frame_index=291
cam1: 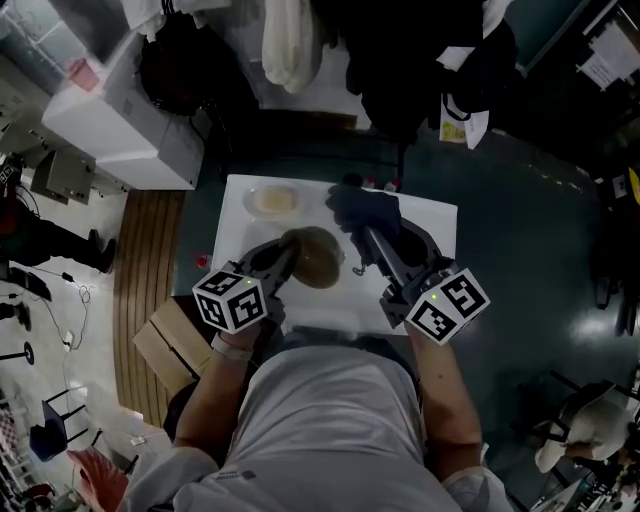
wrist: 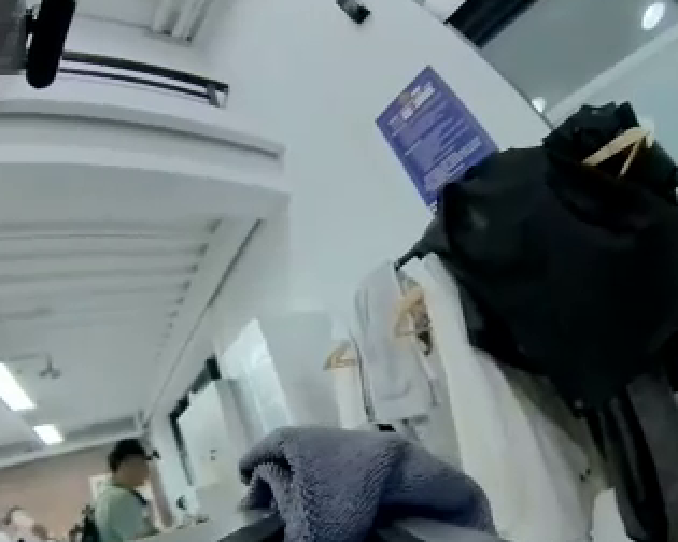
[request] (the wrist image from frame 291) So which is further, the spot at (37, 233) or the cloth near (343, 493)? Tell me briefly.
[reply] Probably the spot at (37, 233).
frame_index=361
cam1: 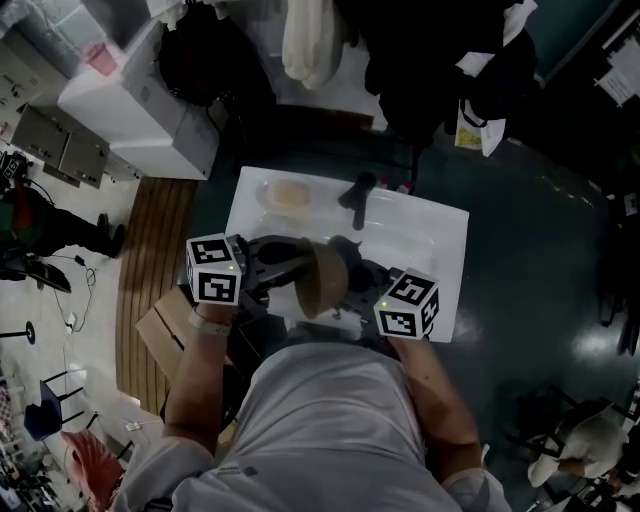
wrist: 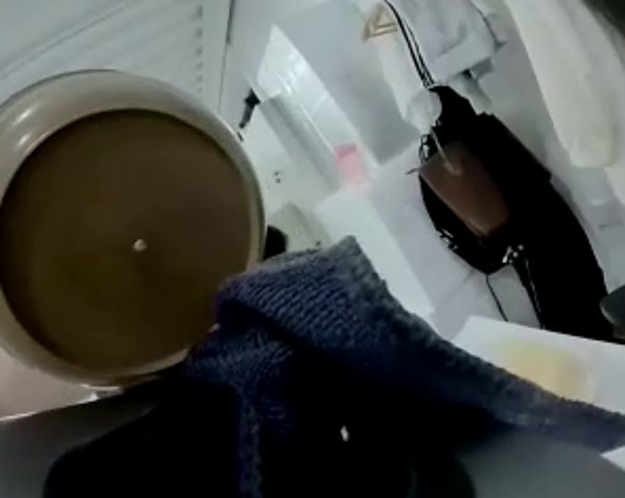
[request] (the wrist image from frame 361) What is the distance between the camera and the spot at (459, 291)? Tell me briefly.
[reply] I'd say 1.10m.
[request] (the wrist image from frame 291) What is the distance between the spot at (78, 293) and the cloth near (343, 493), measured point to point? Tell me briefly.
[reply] approx 2.70m
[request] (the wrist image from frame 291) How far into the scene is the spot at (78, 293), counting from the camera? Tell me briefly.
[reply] 2.00m, roughly.
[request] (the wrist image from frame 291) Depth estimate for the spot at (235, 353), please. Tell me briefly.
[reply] About 1.38m.
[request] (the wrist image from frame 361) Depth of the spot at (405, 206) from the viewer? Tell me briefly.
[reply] 1.03m or so.
